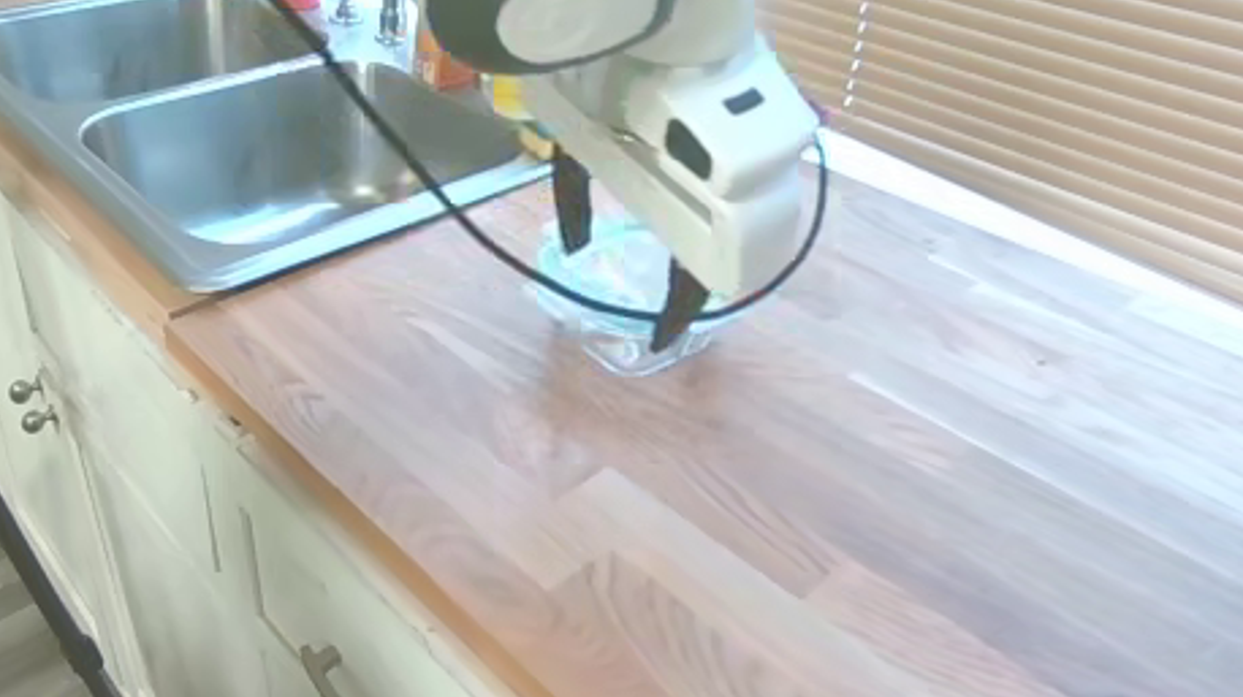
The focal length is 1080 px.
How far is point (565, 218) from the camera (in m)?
0.680
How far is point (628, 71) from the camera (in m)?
0.505
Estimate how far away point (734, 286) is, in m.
0.538
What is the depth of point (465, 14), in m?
0.425
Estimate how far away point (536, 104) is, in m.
0.639
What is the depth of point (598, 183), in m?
0.661
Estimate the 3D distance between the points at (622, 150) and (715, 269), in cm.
8.2
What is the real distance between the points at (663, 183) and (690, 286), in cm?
6.7
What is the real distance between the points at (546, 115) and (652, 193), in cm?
9.5
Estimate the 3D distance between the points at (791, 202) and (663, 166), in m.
0.070
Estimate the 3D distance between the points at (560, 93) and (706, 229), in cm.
12.5
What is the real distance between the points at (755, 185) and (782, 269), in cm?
6.0
